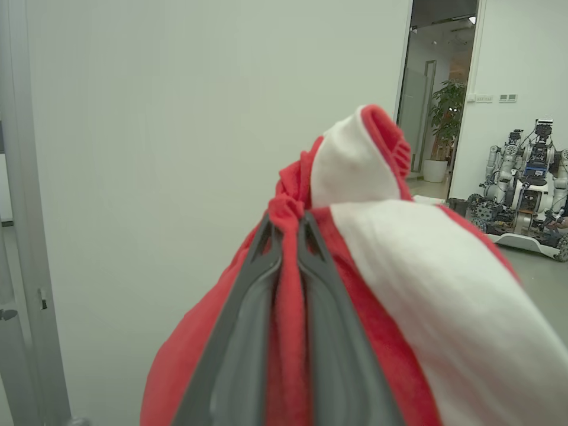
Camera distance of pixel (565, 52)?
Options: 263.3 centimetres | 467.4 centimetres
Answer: 263.3 centimetres
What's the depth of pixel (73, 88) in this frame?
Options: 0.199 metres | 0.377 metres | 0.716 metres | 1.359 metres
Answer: 0.377 metres
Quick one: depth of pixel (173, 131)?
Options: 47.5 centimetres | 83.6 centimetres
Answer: 47.5 centimetres
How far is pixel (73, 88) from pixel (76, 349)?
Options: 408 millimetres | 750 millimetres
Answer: 408 millimetres
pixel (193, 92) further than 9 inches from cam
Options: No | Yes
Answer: Yes
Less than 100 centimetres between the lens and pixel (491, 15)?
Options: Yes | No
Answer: No
